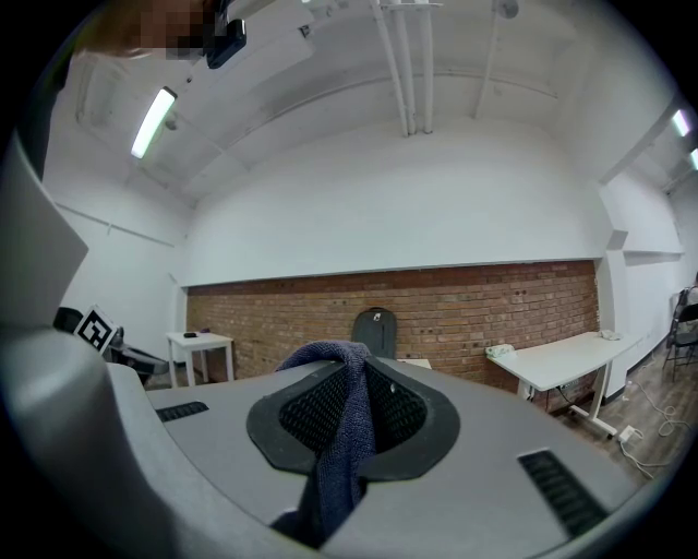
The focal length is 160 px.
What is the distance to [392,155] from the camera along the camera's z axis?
1.26 meters

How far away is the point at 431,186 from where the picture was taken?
3.666ft

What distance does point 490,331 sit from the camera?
96.8 centimetres

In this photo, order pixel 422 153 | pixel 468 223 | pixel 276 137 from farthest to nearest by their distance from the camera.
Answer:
pixel 276 137 → pixel 422 153 → pixel 468 223

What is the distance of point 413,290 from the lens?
1.19 metres

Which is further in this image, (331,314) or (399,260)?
(331,314)

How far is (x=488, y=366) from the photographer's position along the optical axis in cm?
92.3

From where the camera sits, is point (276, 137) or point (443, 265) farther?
point (276, 137)

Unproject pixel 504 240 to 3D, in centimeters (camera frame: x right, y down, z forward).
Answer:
(103.9, -26.0, 91.4)

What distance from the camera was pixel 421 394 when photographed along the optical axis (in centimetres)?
6.0

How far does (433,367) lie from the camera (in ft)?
3.43

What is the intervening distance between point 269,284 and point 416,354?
4.935 ft

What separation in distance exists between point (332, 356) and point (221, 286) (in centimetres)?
253.1

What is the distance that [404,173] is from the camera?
1196mm

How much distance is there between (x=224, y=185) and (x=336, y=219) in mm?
2402

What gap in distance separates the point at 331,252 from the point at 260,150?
1.86m

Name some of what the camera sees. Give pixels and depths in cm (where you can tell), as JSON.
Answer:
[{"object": "backpack", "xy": [374, 326], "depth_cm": 106.1}, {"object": "cloth", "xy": [346, 430]}]

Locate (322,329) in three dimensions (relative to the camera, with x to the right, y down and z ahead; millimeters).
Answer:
(-287, 435, 1345)
